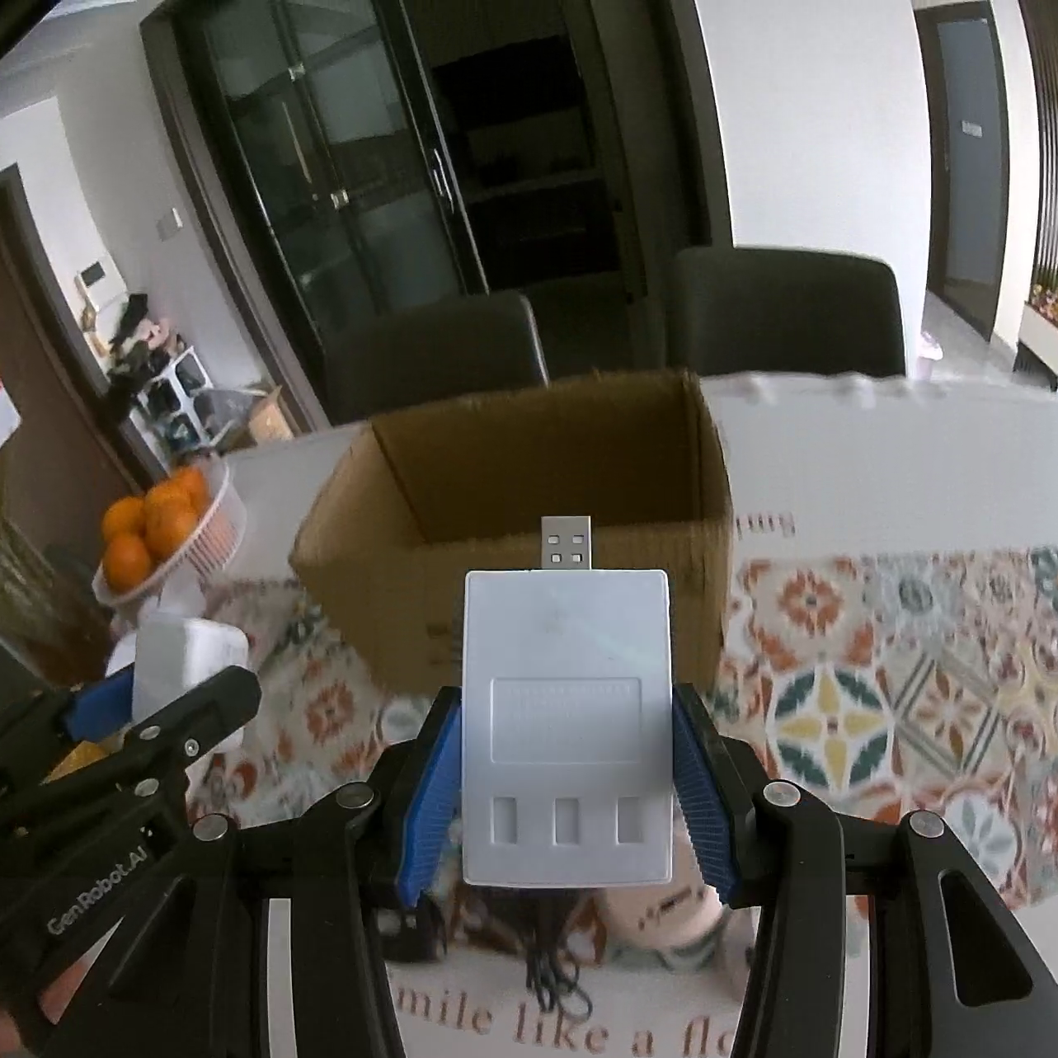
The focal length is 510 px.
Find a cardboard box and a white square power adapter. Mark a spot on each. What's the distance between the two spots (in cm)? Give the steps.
Cardboard box: pixel (440, 493), depth ≈ 38.7 cm
White square power adapter: pixel (568, 646), depth ≈ 11.2 cm
Offset across the image ≈ 12.4 cm
Depth offset = 38.7 - 11.2 = 27.5 cm
Total distance = sqrt(offset across the image^2 + depth offset^2) = sqrt(12.4^2 + 27.5^2) = 30.2 cm
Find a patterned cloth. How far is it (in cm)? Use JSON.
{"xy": [958, 693], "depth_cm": 26.6}
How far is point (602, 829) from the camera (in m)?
0.100
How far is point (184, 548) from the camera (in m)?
0.450
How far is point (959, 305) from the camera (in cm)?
219.1
